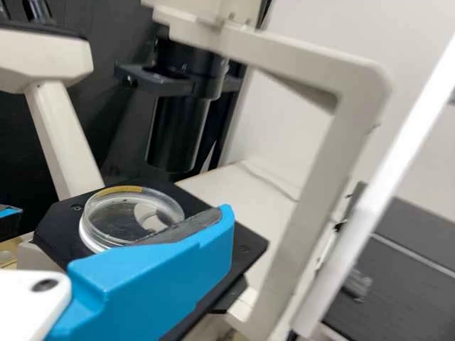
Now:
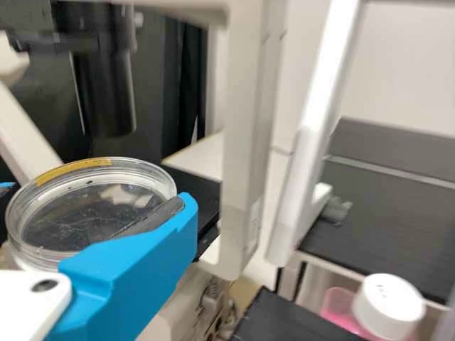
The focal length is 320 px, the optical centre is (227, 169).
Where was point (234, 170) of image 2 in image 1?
[295, 236]
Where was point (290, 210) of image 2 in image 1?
[330, 283]
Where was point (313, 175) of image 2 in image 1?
[359, 252]
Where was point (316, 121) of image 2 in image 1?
[376, 202]
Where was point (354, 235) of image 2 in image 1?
[375, 316]
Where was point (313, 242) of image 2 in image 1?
[334, 315]
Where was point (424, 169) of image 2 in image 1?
[439, 257]
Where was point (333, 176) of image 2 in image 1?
hidden
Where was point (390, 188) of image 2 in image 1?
[408, 271]
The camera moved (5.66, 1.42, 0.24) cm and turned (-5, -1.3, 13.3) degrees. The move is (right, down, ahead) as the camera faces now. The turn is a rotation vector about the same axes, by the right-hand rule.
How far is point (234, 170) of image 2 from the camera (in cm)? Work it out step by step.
In image 1: (295, 236)
Lens distortion: small
Corrected for the turn = (295, 236) rotated by (5, 1.3, -13.3) degrees = (312, 190)
Disparity in x = 312 − 234 = 78 px
Pixels from centre = 312 − 227 = 85 px
Depth = (focal length × move right − pixels from centre × move ahead) ÷ disparity = (320 × 5.66 − 85 × 0.24) ÷ 78 = (1811.2 − 20.4) ÷ 78 = 1790.8 ÷ 78 = 23.0 cm
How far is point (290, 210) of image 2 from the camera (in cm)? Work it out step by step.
In image 1: (330, 283)
Lens distortion: small
Corrected for the turn = (330, 283) rotated by (5, 1.3, -13.3) degrees = (356, 227)
Disparity in x = 356 − 290 = 66 px
Pixels from centre = 356 − 227 = 129 px
Depth = (focal length × move right − pixels from centre × move ahead) ÷ disparity = (320 × 5.66 − 129 × 0.24) ÷ 66 = (1811.2 − 30.96) ÷ 66 = 1780.24 ÷ 66 = 27.0 cm
